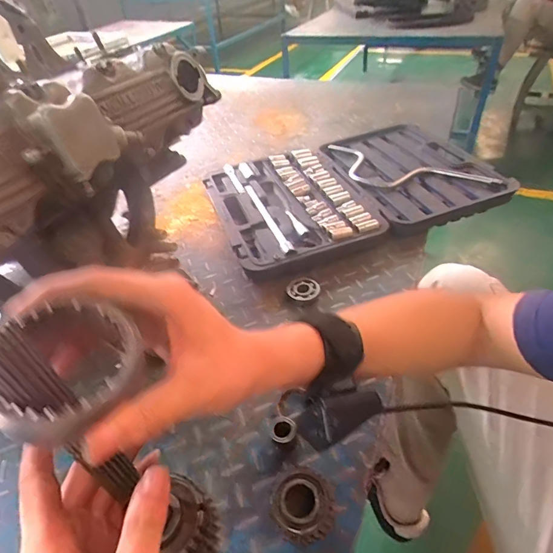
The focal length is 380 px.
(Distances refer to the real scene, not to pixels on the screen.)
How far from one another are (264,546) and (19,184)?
1.288 ft

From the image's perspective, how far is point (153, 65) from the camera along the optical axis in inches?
17.48

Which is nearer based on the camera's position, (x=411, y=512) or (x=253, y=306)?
(x=253, y=306)

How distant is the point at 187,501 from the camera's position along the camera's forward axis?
0.993ft

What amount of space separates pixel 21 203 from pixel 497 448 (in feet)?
1.96

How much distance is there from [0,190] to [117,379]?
0.22m

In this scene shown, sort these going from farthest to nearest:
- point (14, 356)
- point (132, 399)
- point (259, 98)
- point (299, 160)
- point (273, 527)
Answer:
point (259, 98) > point (299, 160) > point (273, 527) > point (132, 399) > point (14, 356)

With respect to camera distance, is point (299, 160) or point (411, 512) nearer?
point (411, 512)

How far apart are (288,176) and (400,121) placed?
474 millimetres

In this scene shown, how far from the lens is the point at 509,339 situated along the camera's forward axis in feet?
1.12

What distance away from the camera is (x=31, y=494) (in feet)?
0.66

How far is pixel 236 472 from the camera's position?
1.370 feet

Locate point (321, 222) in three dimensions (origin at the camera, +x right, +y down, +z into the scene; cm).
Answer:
(8.4, -10.0, 70.0)

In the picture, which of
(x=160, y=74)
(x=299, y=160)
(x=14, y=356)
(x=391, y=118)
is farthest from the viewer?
(x=391, y=118)

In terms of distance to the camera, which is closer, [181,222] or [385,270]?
[385,270]

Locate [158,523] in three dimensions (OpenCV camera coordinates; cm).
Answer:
(-6.2, 13.0, 19.9)

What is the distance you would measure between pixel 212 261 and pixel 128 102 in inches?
13.57

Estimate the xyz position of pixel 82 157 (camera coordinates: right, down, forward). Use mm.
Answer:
(-167, -103, 323)

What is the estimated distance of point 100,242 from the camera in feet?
1.61

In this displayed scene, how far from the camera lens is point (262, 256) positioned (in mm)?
645

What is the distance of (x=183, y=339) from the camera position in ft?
0.68

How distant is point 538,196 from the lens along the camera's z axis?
1.99 meters

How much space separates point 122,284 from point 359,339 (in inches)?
6.84
